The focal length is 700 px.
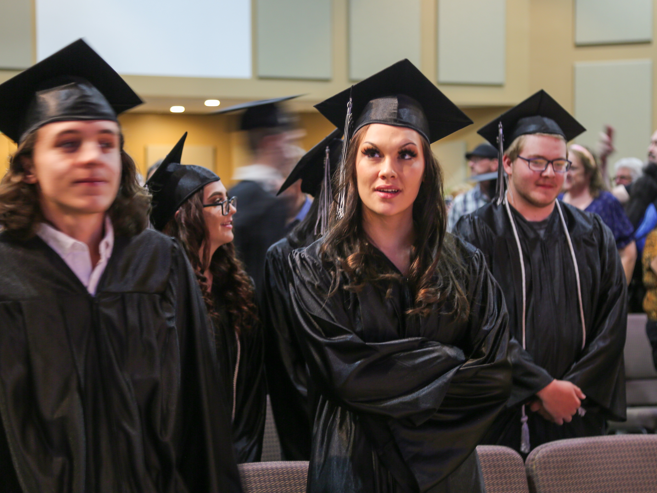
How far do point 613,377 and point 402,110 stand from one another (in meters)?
1.58

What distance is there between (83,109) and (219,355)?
4.24ft

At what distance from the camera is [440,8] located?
876cm

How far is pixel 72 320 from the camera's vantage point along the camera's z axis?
1539mm

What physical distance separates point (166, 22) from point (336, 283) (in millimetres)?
6930

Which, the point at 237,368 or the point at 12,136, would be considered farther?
the point at 237,368

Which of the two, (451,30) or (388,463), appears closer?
(388,463)

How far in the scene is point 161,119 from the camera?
921cm

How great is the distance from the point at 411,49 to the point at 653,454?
7155mm

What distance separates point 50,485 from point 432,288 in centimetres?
101

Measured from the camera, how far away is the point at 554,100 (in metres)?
3.10

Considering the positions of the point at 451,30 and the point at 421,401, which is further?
the point at 451,30

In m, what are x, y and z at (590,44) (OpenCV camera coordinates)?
(3.50, -2.69, 9.32)

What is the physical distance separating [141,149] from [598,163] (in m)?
6.13

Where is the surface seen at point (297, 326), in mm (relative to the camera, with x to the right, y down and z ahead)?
(-84, 218, 1915)

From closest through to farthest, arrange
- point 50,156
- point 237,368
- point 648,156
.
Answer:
point 50,156 < point 237,368 < point 648,156

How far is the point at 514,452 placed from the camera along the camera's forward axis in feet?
7.14

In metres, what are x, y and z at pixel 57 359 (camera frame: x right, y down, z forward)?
(-0.58, 0.24, 1.51)

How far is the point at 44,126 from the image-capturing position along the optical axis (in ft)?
5.18

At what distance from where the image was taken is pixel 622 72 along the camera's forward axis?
921cm

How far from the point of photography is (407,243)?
6.69 ft

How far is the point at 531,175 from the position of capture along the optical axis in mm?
2995

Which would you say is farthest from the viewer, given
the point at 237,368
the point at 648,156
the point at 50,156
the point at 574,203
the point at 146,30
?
the point at 146,30
